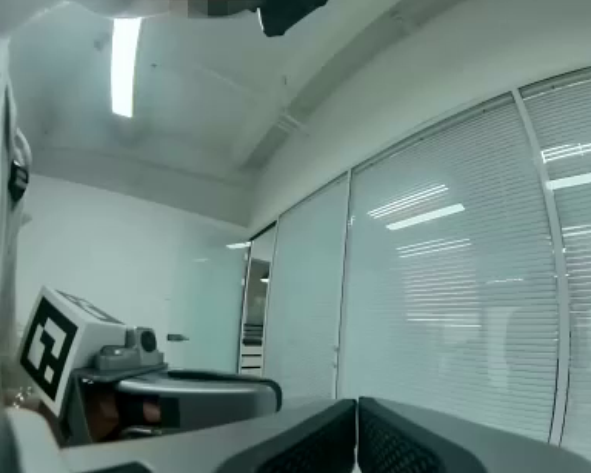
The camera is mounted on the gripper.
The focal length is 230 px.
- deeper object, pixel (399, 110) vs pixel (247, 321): pixel (247, 321)
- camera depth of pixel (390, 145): 1.3 m
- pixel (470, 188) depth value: 0.8 m
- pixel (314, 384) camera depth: 1.3 m
